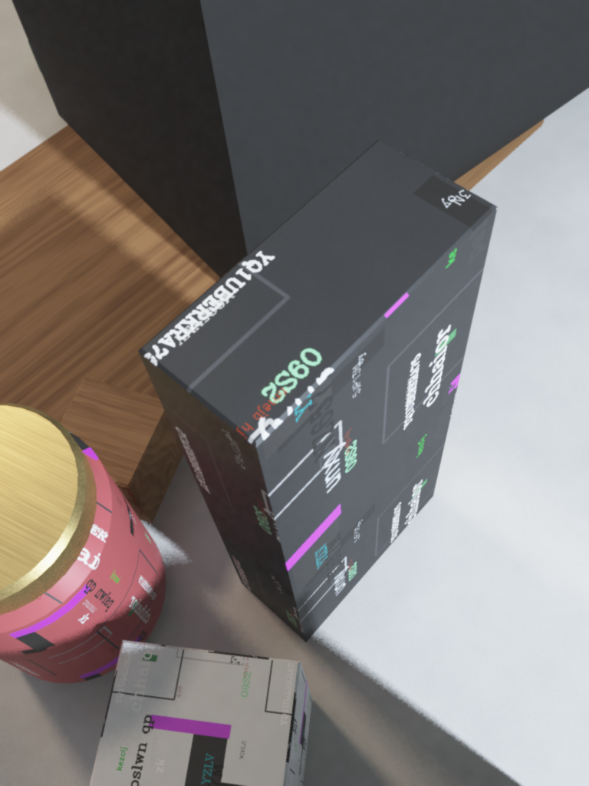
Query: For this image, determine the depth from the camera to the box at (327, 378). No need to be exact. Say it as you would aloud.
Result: Seventeen centimetres.
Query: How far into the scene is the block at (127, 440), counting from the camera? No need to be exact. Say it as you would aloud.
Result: Thirty-two centimetres.
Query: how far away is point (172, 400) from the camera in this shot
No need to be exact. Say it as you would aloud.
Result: Eighteen centimetres.
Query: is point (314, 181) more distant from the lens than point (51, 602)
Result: Yep.
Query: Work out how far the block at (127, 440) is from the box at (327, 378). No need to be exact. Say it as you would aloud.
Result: Seventeen centimetres.
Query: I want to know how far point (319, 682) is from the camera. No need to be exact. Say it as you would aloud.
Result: Thirty-one centimetres.
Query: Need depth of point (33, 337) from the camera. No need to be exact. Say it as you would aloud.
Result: Forty centimetres.
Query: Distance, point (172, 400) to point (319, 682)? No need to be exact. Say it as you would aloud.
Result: Seventeen centimetres.
